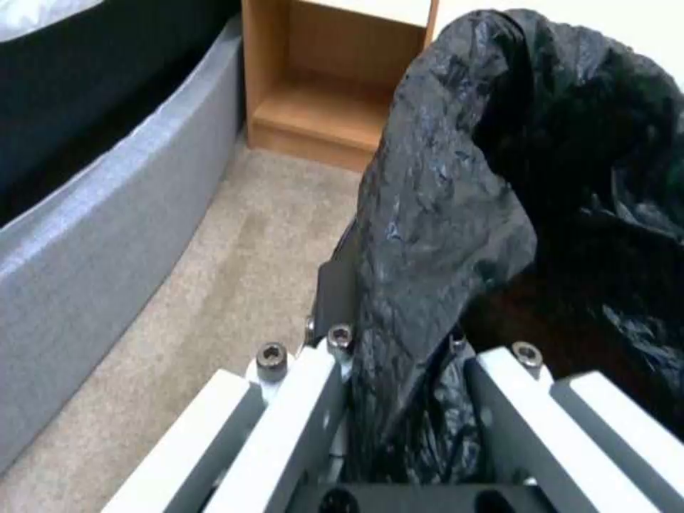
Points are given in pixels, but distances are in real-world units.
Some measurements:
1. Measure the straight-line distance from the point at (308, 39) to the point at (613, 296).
about 982 mm
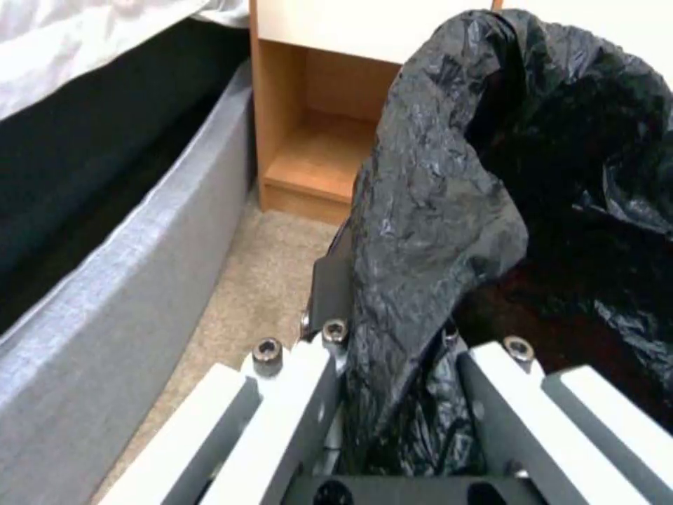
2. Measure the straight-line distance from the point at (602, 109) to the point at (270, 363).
about 176 mm
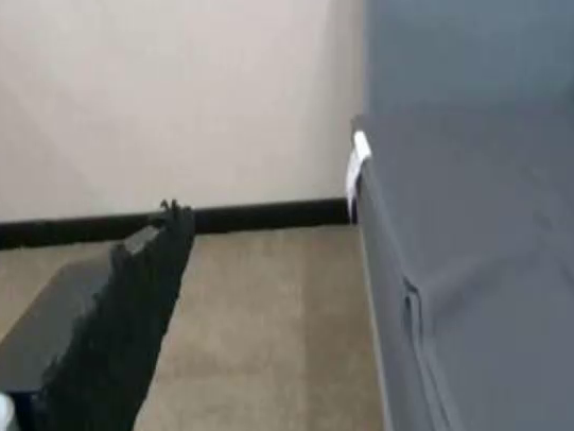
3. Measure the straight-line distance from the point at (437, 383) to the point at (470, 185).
about 289 mm
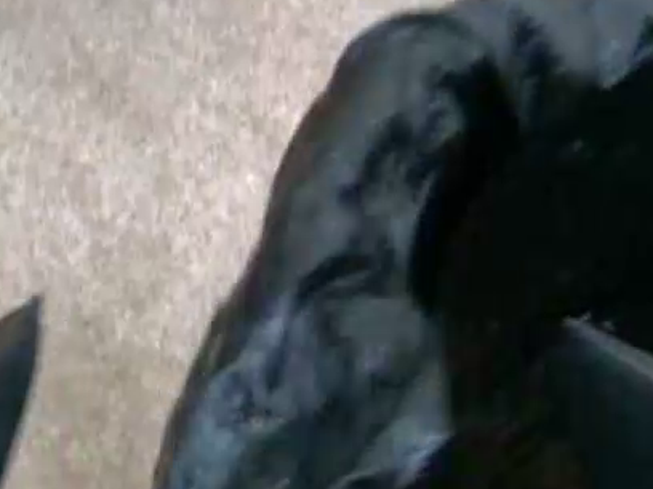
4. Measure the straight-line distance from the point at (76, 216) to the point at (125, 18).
about 153 mm
